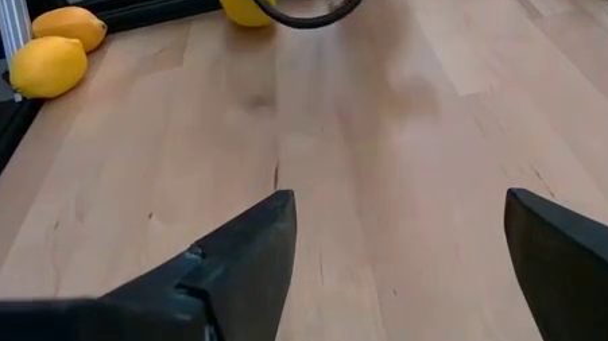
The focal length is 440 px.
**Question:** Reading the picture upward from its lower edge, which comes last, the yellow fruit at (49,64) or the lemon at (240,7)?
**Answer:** the lemon

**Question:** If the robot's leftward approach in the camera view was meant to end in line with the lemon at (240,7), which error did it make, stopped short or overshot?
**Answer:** stopped short

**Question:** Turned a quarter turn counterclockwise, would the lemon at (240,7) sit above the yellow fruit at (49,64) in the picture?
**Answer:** yes

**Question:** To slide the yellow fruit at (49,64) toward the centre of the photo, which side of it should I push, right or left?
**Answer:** left

